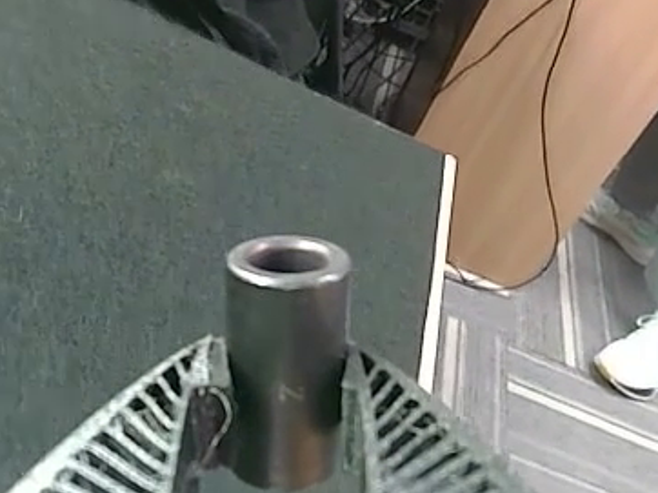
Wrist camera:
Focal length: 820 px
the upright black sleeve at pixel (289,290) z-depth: 11.9 centimeters
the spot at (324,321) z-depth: 12.4 centimeters
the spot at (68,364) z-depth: 26.3 centimeters
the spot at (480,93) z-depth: 140.4 centimeters
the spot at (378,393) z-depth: 11.9 centimeters
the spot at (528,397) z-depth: 139.3 centimeters
